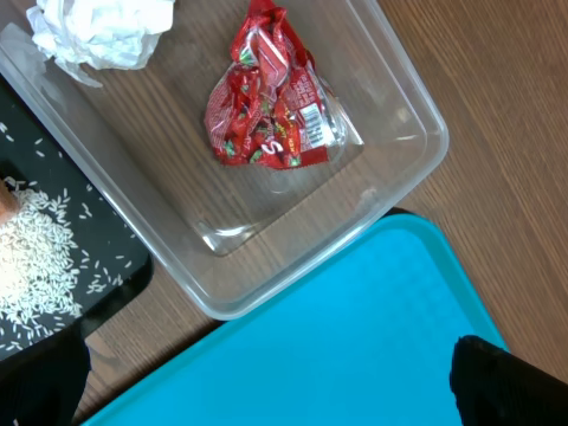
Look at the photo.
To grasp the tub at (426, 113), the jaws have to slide right.
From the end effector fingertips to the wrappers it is 22.0 cm.
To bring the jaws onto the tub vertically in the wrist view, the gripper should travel 2.5 cm up.
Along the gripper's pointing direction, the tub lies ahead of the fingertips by 16.5 cm.
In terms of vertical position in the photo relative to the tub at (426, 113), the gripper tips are further down.
